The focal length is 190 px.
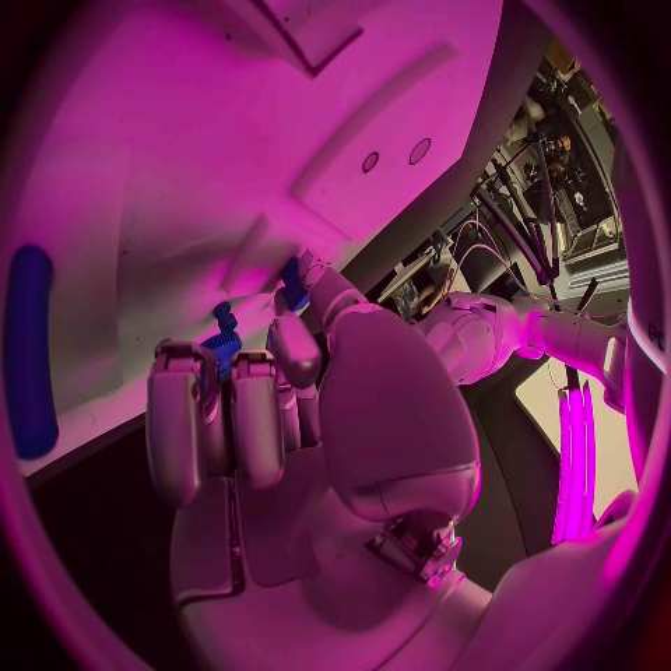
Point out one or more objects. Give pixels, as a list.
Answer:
- long blue bar (32, 348)

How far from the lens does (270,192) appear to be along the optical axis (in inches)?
3.12

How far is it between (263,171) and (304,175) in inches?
0.87

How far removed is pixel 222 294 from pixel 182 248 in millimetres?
52

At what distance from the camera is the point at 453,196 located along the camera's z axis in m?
0.302

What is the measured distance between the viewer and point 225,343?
0.508 ft

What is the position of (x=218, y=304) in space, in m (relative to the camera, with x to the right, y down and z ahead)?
(-0.080, -0.018, 0.121)

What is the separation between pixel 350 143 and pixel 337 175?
17 millimetres

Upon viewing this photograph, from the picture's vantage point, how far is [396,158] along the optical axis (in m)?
0.099

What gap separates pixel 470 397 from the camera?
2.302 metres

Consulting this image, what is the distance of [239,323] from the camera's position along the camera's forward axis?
169mm

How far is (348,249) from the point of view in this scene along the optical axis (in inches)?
7.72

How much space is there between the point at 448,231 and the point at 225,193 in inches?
55.09

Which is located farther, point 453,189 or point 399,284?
point 399,284

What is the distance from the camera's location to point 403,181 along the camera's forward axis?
0.132 metres

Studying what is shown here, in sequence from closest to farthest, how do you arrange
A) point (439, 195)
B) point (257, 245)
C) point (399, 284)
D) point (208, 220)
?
1. point (208, 220)
2. point (257, 245)
3. point (439, 195)
4. point (399, 284)

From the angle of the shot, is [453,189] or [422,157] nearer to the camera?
[422,157]

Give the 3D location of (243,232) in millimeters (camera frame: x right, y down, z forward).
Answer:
(-45, -43, 88)
